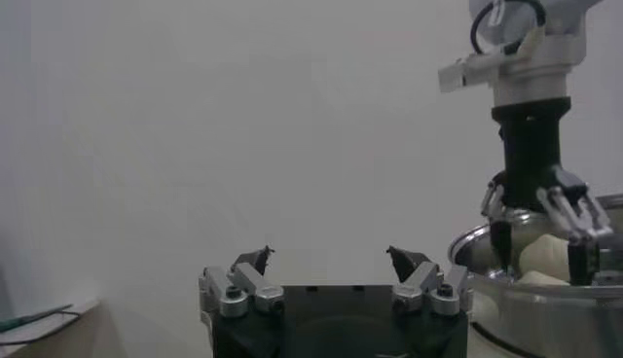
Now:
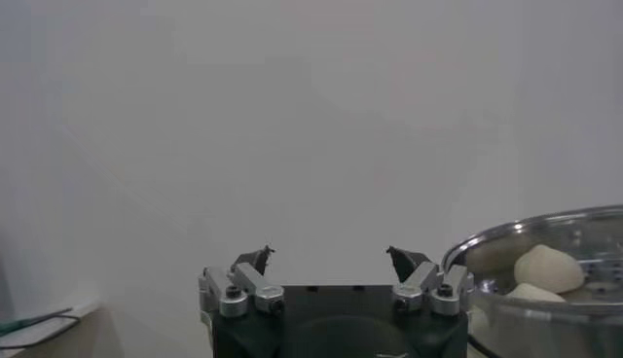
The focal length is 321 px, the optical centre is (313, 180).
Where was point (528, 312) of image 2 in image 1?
[536, 298]
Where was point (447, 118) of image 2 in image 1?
[449, 110]
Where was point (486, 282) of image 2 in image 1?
[493, 272]
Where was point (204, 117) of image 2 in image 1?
[205, 110]
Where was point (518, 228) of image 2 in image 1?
[524, 218]
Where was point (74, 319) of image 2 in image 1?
[75, 315]
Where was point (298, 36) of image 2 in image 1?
[299, 28]
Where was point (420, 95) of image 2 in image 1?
[422, 87]
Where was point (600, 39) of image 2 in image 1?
[603, 29]
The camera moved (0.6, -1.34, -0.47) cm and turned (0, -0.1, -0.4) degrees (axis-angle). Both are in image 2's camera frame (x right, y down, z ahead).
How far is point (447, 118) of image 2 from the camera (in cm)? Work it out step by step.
Match in image 1: (449, 110)
Lens distortion: small
Corrected for the turn = (449, 110) rotated by (0, 0.1, 0.4) degrees = (450, 111)
Parallax in y = 111 − 118 = -7 px, too small to triangulate
Depth ≈ 63.1 cm
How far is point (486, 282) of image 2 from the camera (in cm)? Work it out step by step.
Match in image 1: (493, 272)
Lens distortion: small
Corrected for the turn = (493, 272) rotated by (0, 0.1, 0.4) degrees = (493, 273)
Parallax in y = 273 − 282 = -9 px, too small to triangulate
Depth ≈ 45.2 cm
